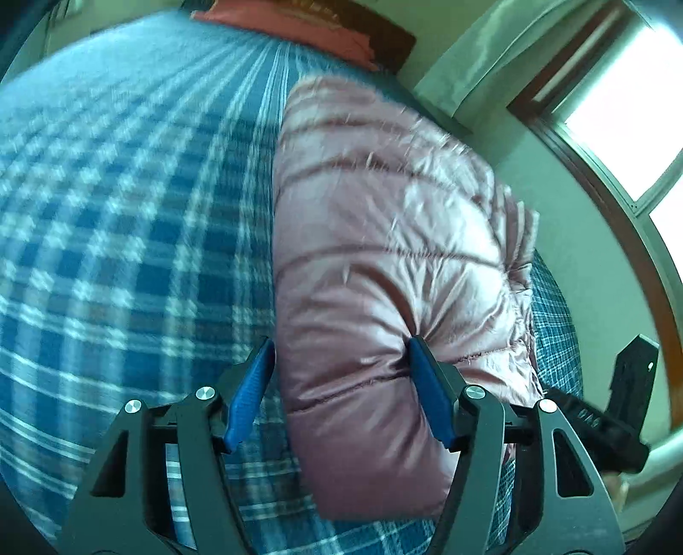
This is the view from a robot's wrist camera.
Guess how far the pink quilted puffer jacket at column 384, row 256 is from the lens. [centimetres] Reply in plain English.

Looks like 11.9 cm.

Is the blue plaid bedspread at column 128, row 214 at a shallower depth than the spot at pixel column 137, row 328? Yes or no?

No

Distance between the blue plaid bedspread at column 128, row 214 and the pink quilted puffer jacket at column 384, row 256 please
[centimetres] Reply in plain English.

approx 17.2 cm

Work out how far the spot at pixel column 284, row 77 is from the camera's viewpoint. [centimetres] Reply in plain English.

Its depth is about 41.3 cm.

